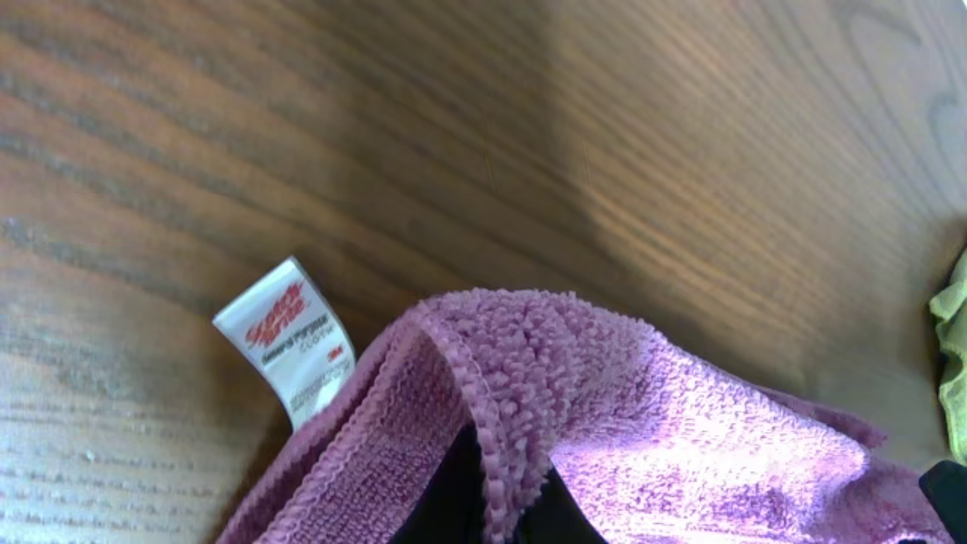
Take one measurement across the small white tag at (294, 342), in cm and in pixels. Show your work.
Real span ≈ 2.0 cm
Opposite edges: (257, 370), (333, 314)
Span in the image = sqrt((333 - 257)^2 + (370 - 314)^2) = 94 px
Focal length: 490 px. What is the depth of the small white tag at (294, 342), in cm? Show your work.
Depth = focal length * real span / span in the image = 490 * 2.0 / 94 = 10.4 cm
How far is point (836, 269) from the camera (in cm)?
25.9
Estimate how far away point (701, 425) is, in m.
0.16
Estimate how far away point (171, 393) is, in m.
0.11
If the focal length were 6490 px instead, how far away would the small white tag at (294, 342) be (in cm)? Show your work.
Depth = focal length * real span / span in the image = 6490 * 2.0 / 94 = 138.1 cm
